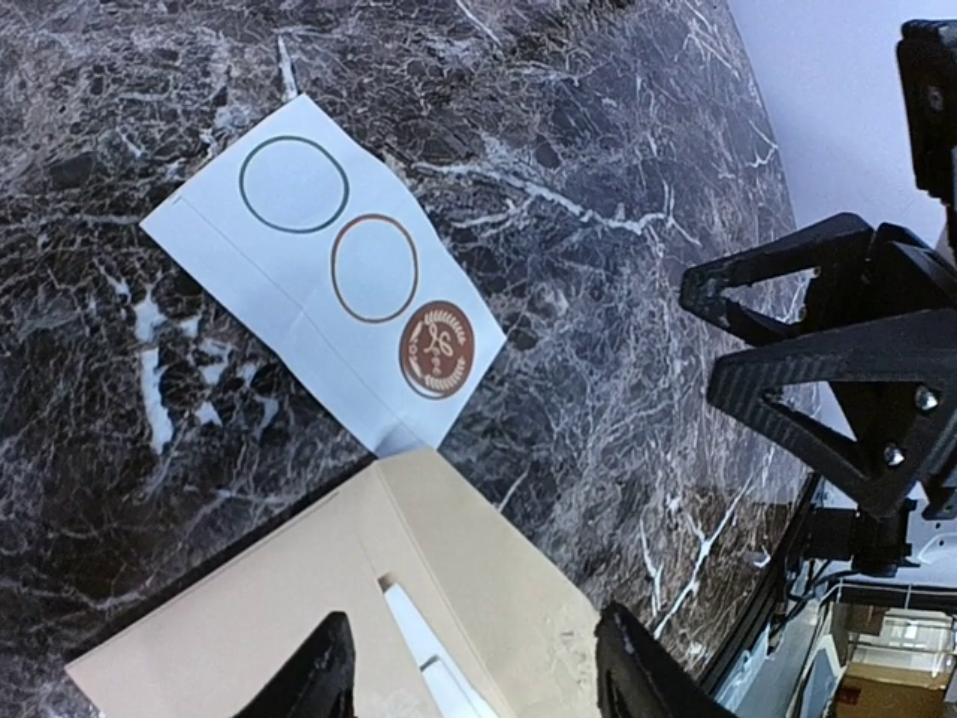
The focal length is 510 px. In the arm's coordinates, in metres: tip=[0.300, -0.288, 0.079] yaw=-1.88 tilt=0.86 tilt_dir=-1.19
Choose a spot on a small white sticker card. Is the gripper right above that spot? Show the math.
Small white sticker card: pixel (293, 228)
Spot straight below the gripper: (335, 562)
Gap right in the image: about -0.015 m
Gap up in the image: about 0.095 m
Image right, in the arm's axes = (cos(yaw), sin(yaw)) = (cos(-1.88), sin(-1.88)) = (-0.304, -0.953)
Image up, in the arm's axes = (-sin(yaw), cos(yaw)) = (0.953, -0.304)
Move = gap right * image right + gap up * image up = -0.015 * (-0.304, -0.953) + 0.095 * (0.953, -0.304) = (0.095, -0.015) m
Target = tip + move = (0.300, -0.288) + (0.095, -0.015) = (0.395, -0.303) m
Length of the move = sqrt(0.095^2 + (-0.015)^2) = 0.096 m
Lined up (within 0.02 m)? 0.096 >= 0.02, so no
